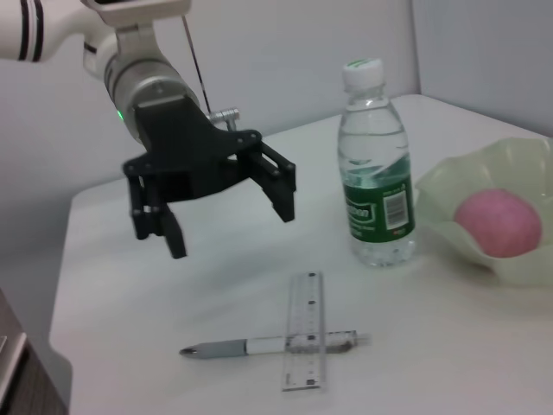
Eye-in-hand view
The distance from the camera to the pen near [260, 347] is 0.399 metres.
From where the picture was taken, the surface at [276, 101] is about 0.870 metres away.
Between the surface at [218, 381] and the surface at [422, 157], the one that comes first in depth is the surface at [218, 381].
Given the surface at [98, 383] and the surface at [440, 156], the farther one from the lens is the surface at [440, 156].
